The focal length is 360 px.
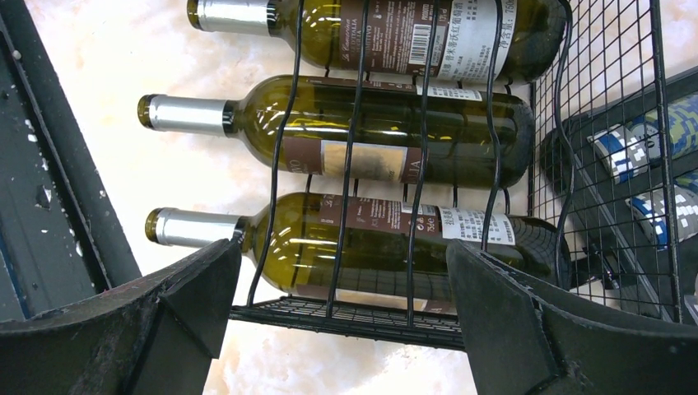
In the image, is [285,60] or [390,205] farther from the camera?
[285,60]

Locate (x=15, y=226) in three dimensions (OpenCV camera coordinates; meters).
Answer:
(-0.312, 0.025, 0.329)

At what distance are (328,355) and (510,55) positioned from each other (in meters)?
0.275

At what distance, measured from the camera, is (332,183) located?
31.5cm

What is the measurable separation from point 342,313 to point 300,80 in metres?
0.166

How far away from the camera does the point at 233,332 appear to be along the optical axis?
0.302m

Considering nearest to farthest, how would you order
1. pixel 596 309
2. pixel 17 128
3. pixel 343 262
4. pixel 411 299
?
pixel 596 309, pixel 411 299, pixel 343 262, pixel 17 128

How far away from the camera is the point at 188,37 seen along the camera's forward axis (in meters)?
0.359

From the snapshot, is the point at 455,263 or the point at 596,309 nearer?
the point at 596,309

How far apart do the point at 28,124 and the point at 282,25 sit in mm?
280

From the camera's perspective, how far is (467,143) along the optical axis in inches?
9.65

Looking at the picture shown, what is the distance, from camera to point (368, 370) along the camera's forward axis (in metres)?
0.290

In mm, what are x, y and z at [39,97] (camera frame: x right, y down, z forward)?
(-319, -105, 362)

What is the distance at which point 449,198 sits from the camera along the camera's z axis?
0.305 meters

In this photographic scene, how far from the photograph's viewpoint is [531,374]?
0.081 meters

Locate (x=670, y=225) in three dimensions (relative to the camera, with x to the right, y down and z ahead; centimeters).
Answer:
(14.0, 1.1, 15.4)

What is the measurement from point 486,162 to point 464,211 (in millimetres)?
39

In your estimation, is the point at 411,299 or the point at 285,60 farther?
the point at 285,60

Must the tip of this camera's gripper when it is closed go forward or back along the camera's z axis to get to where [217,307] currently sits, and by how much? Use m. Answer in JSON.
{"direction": "back", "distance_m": 0.024}

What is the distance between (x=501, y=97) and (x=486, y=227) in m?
0.100

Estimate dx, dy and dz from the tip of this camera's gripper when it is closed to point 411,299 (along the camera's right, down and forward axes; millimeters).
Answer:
(38, 35, 47)

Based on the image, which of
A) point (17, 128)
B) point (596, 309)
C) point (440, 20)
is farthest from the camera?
point (17, 128)

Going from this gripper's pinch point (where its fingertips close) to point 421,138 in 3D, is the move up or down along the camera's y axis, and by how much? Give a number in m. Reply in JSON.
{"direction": "up", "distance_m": 0.062}

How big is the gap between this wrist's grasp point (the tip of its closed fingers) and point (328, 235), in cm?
8.7

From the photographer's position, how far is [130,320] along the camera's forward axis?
7.6 cm

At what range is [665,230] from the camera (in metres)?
0.230

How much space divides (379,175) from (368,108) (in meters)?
0.049
